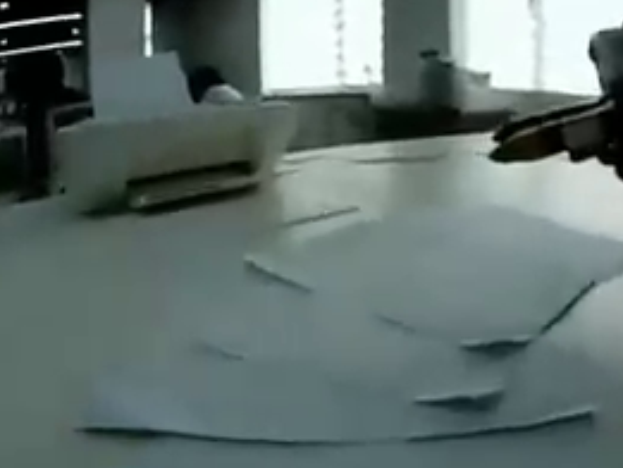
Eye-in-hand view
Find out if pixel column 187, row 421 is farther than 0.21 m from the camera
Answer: yes
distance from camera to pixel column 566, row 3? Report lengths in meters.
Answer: 2.26 m
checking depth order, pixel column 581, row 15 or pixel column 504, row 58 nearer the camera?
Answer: pixel column 581, row 15
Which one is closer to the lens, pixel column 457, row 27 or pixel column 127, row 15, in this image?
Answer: pixel column 457, row 27
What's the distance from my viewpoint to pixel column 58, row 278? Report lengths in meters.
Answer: 0.50 m
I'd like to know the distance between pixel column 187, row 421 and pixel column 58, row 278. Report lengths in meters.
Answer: 0.32 m
